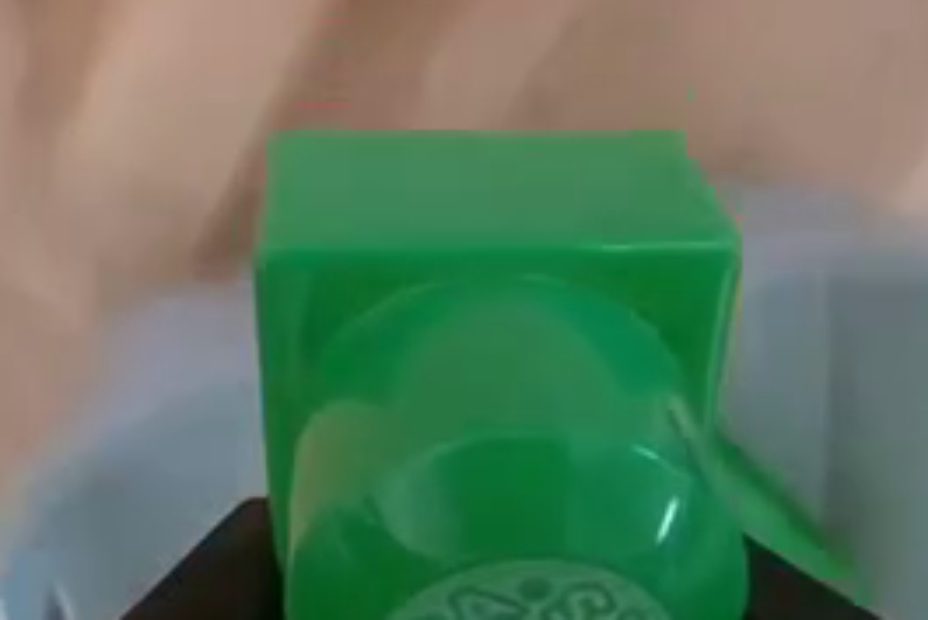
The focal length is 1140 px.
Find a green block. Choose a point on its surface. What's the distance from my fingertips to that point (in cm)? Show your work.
Where the fingertips would meet: pixel (465, 549), depth ~ 11.0 cm
Green block: pixel (499, 499), depth ~ 6.4 cm
Ahead = object depth - fingertip depth = 6.4 - 11.0 = -4.6 cm
Right of the fingertips ~ -0.2 cm
Down from the fingertips ~ -1.1 cm
Total distance = sqrt(ahead**2 + right**2 + down**2) = sqrt((-4.6)**2 + (-0.2)**2 + (-1.1)**2) = 4.7 cm
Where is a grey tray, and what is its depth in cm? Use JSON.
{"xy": [912, 425], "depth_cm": 25.8}
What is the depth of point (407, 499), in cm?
6.4
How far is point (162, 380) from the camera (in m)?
0.198
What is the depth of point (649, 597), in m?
0.065
